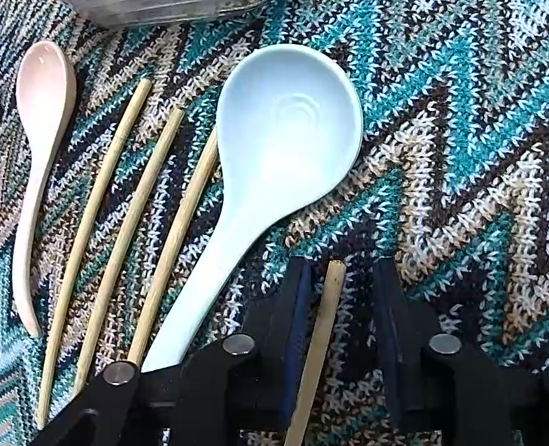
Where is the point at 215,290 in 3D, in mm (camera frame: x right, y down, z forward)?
(-19, 22, 125)

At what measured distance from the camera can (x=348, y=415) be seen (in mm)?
116

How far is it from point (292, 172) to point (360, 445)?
0.092 m

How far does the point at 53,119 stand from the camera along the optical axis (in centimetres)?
15.7

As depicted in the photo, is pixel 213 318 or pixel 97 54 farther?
pixel 97 54

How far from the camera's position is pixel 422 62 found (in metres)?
0.115

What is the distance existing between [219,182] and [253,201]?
0.070ft

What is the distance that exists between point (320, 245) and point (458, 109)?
62mm

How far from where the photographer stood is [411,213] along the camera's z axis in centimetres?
11.4

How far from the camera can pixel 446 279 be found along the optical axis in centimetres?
10.9

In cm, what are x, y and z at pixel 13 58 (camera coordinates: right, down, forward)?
(-18.0, -9.7, 20.2)

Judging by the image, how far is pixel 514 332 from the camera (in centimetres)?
10.0

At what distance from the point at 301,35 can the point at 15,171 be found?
0.171m

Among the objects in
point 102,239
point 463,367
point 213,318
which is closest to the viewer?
point 463,367

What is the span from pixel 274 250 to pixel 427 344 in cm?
6.1

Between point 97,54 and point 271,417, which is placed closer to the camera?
point 271,417

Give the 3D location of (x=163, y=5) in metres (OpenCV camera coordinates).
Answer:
(-0.041, -0.072, 0.117)

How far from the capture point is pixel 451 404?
0.209ft

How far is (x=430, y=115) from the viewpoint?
113 millimetres

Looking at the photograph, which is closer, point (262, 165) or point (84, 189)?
point (262, 165)

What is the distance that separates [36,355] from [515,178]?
0.737 feet

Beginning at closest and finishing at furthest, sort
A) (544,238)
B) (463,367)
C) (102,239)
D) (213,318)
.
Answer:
(463,367), (544,238), (213,318), (102,239)

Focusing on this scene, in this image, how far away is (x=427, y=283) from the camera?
0.111 metres
